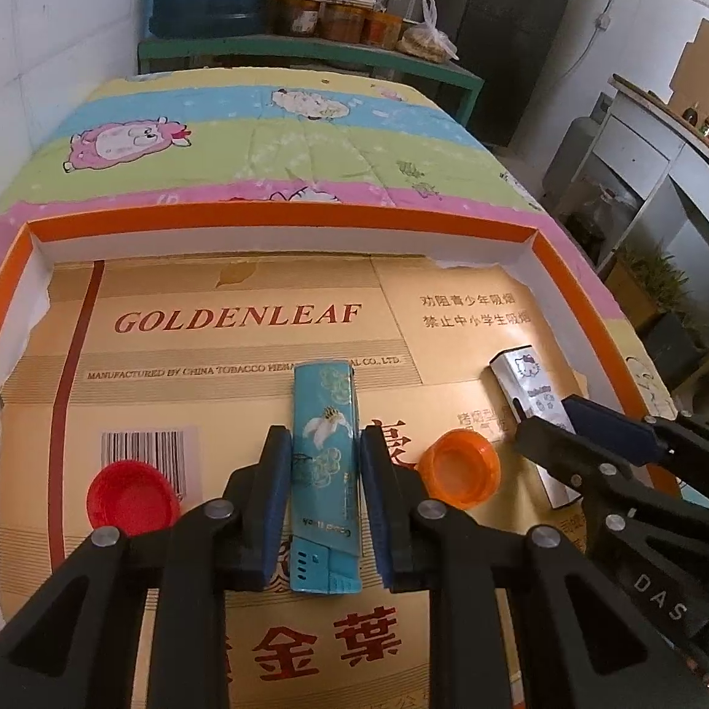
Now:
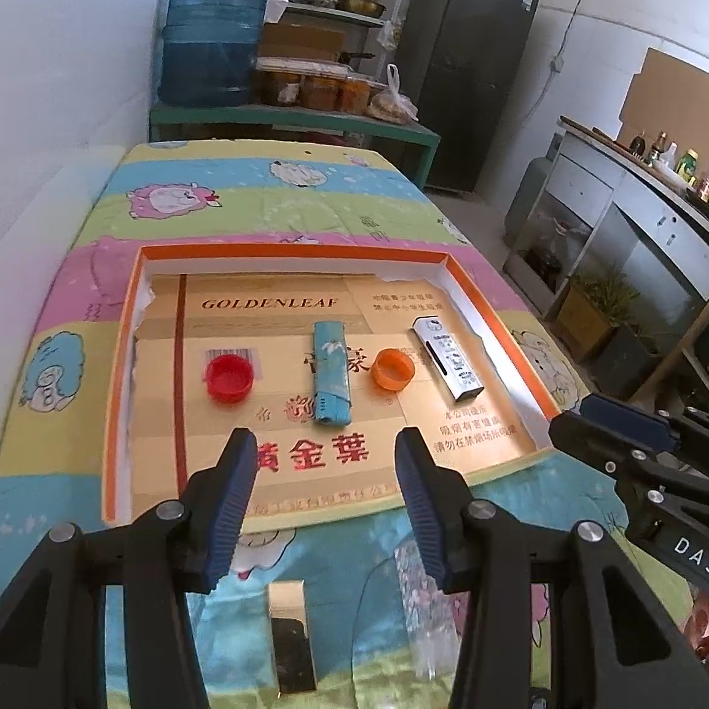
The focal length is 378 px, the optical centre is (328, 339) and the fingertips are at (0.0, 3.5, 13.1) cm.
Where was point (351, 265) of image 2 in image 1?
[383, 239]
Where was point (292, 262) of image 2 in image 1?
[284, 234]
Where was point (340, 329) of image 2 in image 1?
[346, 381]
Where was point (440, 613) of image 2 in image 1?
out of view
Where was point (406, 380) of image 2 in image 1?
[483, 495]
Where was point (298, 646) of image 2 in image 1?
out of view
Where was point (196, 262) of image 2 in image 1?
[119, 240]
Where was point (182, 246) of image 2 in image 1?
[101, 214]
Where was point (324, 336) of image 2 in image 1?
[311, 403]
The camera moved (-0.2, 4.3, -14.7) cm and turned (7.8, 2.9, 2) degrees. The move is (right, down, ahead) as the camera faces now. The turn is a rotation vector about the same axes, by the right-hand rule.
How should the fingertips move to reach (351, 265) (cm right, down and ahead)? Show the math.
Match in image 1: (383, 239)
Lens distortion: small
Corrected for the turn = (383, 239) rotated by (-7.8, -2.9, -2) degrees = (360, 291)
Disparity in y = 291 − 265 = 26 px
Pixels from centre = 291 − 339 = -48 px
Depth = (focal length × move down − pixels from centre × move ahead) / disparity = (378 × 4.3 − (-48) × (-14.7)) / 26 = (1625.4 − 705.6) / 26 = 919.8 / 26 = 35.4 cm
Right of the camera ≈ 2.2 cm
Down from the camera ≈ -7.1 cm
Offset = (right, down, depth) − fingertips = (2.2, -7.1, 35.4) − (0.0, 3.5, 13.1) = (2.2, -10.6, 22.3) cm
Between the fingers? no
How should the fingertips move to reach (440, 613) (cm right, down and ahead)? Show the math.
Match in image 1: out of view, so can't triangulate
Depth by eye ≈ 14.9 cm
Right of the camera ≈ 5.7 cm
Down from the camera ≈ 14.0 cm
Offset = (right, down, depth) − fingertips = (5.7, 14.0, 14.9) − (0.0, 3.5, 13.1) = (5.7, 10.5, 1.8) cm
Between the fingers? no
